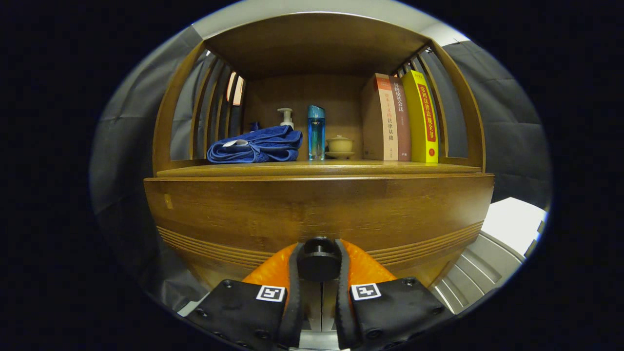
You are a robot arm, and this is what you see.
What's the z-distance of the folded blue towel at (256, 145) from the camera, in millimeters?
Estimated at 262 mm.
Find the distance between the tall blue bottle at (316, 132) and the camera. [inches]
Somewhere near 17.7 in.
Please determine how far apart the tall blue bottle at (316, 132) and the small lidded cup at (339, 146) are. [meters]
They're about 0.085 m apart.
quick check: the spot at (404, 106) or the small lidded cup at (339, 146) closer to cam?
It looks like the spot at (404, 106) is nearer.
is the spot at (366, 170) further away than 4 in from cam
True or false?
True
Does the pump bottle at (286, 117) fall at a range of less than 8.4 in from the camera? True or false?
False
